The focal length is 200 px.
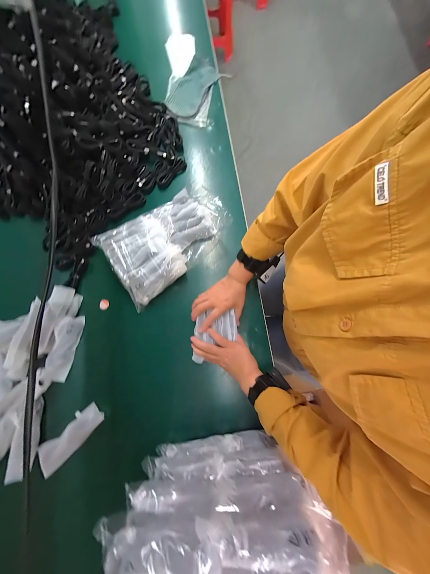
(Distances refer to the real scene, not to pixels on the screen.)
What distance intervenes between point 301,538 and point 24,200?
86.7 centimetres

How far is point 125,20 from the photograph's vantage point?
2.437 feet

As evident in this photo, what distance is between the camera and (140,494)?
1.002 feet

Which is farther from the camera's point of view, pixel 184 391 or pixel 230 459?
pixel 184 391

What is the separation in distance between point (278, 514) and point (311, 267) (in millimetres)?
330

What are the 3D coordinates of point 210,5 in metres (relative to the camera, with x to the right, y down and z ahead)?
(-0.034, -2.228, 1.569)

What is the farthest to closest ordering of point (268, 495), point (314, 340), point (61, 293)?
point (61, 293)
point (268, 495)
point (314, 340)

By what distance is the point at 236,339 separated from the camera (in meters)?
0.469

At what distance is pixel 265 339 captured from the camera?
19.95 inches

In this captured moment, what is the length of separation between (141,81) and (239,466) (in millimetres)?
1055

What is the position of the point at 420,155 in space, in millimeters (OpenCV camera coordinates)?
(148, -94, 142)

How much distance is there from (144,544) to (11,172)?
0.790 metres

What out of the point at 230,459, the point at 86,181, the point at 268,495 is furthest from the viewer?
the point at 86,181

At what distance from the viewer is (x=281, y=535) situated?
23.5 cm

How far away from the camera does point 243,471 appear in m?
0.345

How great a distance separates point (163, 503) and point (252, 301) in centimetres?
41.7

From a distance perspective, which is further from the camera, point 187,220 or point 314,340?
point 187,220

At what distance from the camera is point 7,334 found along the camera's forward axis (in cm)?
45.8

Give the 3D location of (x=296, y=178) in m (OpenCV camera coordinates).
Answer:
(0.137, -0.181, 0.330)

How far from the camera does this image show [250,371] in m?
0.433

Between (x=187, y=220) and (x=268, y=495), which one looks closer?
(x=268, y=495)

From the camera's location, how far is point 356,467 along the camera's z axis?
0.233 m

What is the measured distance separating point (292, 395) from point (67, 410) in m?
0.514
